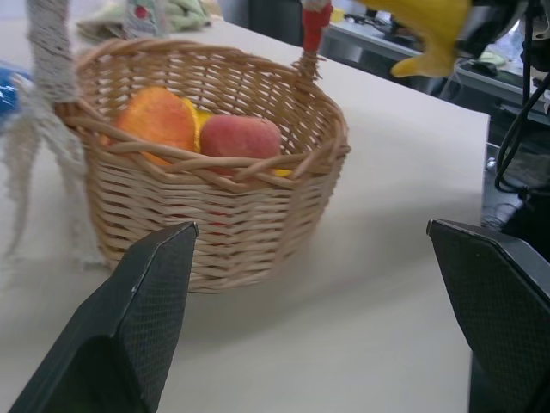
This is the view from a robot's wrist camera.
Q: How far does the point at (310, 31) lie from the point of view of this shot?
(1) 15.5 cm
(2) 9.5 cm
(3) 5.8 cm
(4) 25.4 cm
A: 4
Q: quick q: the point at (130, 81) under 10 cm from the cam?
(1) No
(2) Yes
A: 1
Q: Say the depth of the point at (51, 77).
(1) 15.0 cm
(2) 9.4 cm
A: 1
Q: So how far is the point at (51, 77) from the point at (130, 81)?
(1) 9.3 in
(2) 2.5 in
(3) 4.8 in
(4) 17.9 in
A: 3
